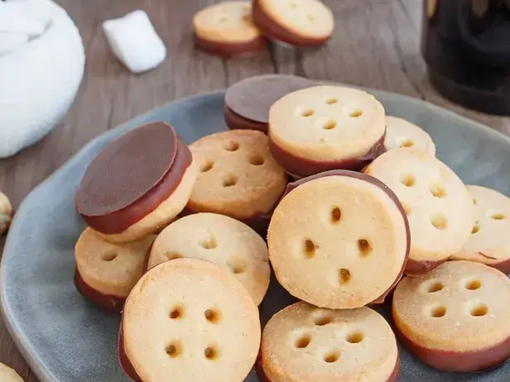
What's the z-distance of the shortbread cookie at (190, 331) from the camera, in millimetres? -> 373
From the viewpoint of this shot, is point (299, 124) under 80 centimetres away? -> Yes
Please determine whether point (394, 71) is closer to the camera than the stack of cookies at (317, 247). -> No
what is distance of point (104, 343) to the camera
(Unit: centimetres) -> 39.8
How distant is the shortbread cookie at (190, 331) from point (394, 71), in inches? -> 10.1
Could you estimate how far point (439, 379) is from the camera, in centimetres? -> 38.0
